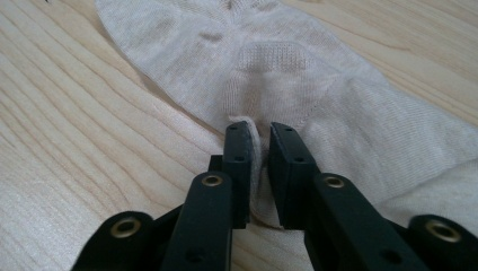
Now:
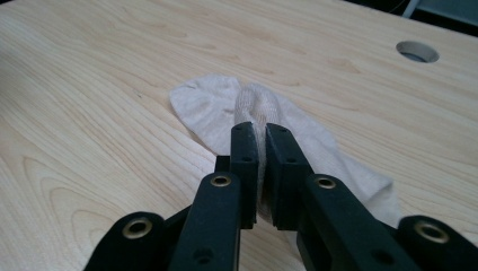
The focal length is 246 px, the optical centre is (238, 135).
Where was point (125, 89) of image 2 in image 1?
out of view
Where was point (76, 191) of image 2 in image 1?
out of view
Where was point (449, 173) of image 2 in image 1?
out of view
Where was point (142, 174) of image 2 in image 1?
[42, 150]
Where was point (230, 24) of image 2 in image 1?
out of view
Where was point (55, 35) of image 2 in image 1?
out of view
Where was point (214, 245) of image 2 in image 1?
on the gripper
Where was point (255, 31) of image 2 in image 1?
out of view
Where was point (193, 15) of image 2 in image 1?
out of view
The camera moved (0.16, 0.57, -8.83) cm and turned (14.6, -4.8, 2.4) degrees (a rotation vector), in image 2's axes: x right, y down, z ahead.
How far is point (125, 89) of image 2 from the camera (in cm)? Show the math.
Match in image 1: out of view, so can't triangulate
Estimated depth ≈ 25.7 cm
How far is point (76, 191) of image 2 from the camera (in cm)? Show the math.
Match in image 1: out of view, so can't triangulate
Estimated depth ≈ 18.4 cm
